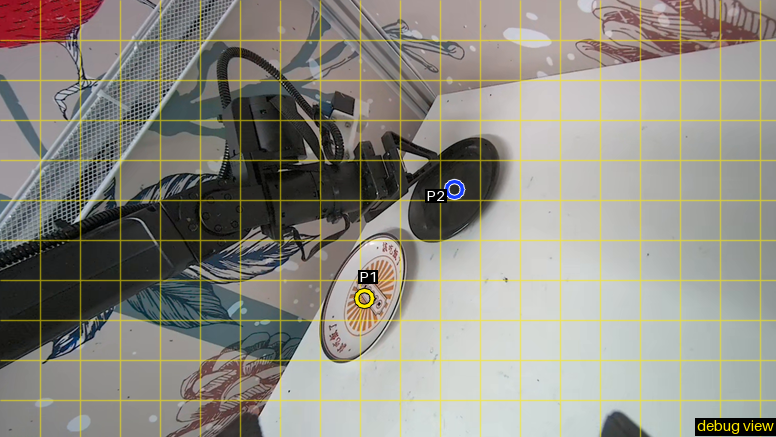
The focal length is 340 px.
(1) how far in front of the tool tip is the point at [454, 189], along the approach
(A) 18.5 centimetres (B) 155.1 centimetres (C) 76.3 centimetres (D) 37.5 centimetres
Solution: (D) 37.5 centimetres
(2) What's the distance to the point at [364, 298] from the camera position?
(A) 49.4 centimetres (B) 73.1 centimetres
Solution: (A) 49.4 centimetres
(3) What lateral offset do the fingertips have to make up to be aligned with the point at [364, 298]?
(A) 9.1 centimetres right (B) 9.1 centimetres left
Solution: (B) 9.1 centimetres left
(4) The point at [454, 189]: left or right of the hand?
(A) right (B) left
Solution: (A) right
